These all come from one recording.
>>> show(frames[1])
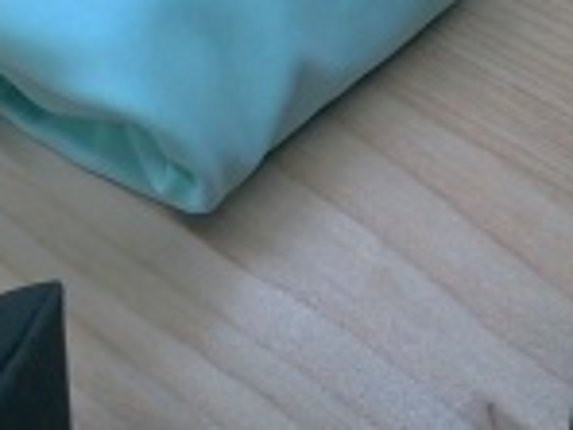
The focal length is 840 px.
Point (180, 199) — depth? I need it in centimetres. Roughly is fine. 12 centimetres.
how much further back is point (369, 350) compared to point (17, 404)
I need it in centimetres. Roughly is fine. 4 centimetres.
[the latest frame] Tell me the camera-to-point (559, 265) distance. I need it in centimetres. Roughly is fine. 12 centimetres.
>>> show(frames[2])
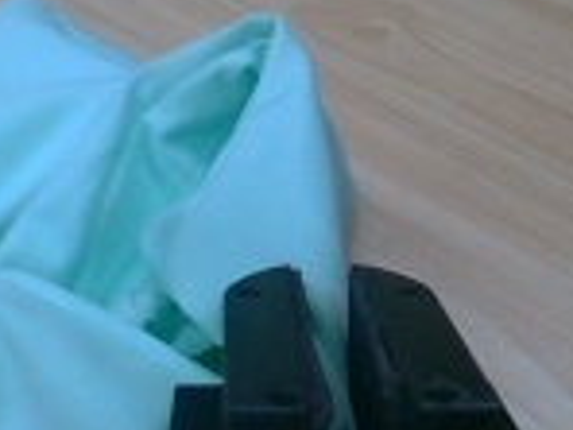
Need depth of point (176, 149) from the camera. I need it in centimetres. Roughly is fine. 18 centimetres.
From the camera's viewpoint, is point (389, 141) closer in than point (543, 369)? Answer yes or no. No.
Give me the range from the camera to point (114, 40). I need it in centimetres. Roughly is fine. 24 centimetres.
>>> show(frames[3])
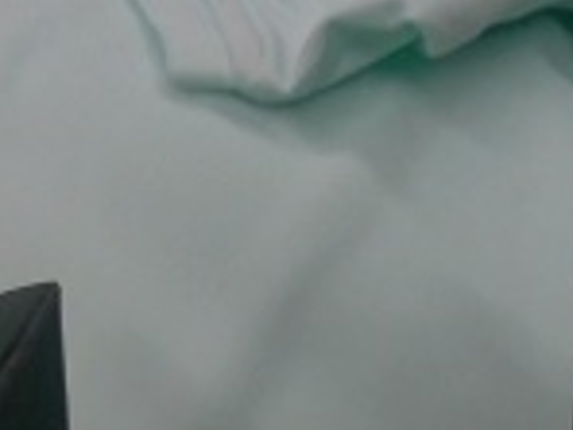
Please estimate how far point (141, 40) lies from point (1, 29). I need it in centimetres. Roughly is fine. 3 centimetres.
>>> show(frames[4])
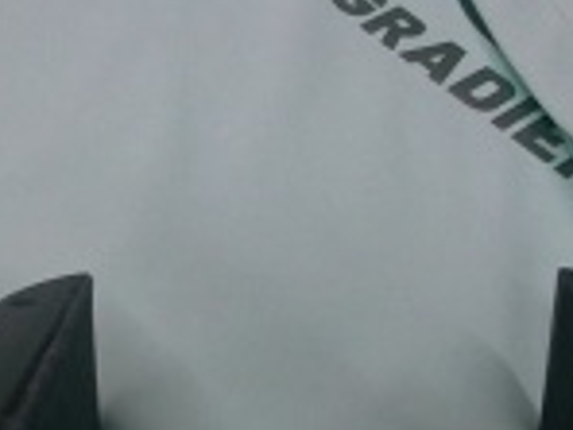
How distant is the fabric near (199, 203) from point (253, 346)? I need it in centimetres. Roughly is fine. 2 centimetres.
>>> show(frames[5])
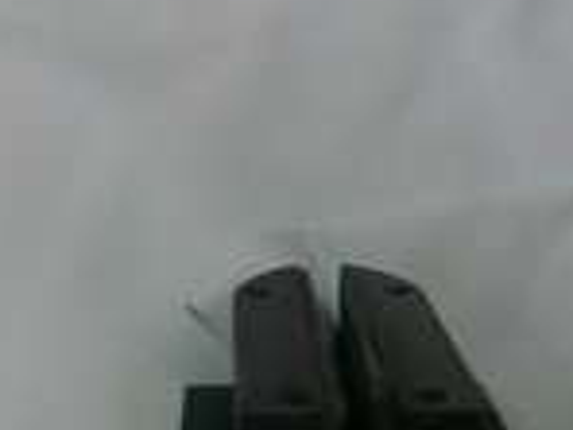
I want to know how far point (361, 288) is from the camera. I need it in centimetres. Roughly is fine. 9 centimetres.
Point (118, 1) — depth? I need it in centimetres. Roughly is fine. 14 centimetres.
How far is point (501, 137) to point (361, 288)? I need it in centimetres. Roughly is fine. 5 centimetres.
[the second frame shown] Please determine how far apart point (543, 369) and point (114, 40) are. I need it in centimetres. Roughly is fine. 14 centimetres.
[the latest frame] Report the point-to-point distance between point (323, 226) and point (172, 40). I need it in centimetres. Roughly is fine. 4 centimetres.
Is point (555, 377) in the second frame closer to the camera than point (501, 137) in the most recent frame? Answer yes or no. No.
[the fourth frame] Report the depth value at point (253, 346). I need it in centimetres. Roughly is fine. 10 centimetres.
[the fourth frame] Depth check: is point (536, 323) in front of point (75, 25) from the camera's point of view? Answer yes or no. Yes.
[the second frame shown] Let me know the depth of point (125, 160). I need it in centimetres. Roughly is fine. 18 centimetres.
